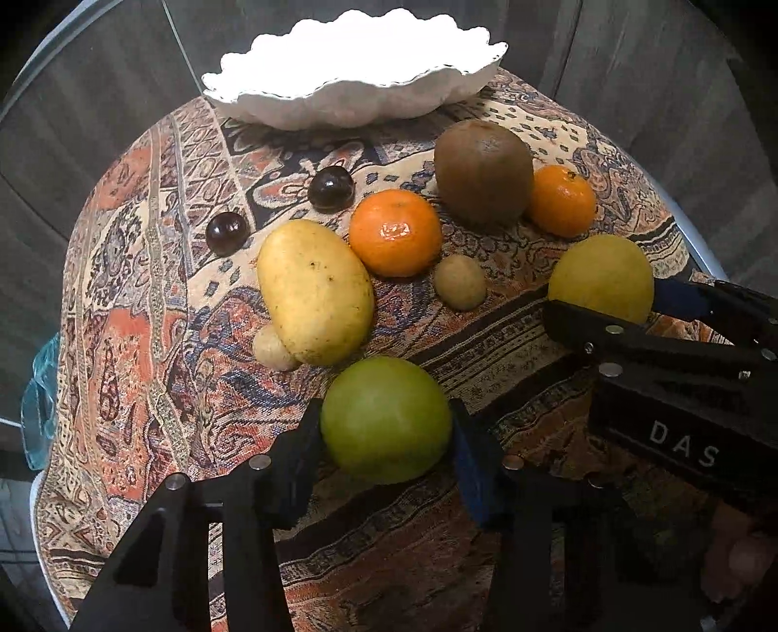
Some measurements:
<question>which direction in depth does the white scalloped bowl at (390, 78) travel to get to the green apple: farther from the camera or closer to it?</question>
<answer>Closer.</answer>
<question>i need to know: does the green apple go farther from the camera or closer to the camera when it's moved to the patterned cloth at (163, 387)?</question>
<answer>Farther.</answer>
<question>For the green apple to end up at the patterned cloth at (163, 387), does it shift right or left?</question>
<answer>Left.</answer>
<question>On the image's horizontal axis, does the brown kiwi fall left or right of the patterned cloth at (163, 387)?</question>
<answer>Right.</answer>
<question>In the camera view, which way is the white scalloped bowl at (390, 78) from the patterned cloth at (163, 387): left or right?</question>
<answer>Right.</answer>
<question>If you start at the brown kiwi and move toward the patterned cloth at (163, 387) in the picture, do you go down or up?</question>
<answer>Down.</answer>
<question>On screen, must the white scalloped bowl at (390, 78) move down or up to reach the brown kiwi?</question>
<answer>Down.</answer>
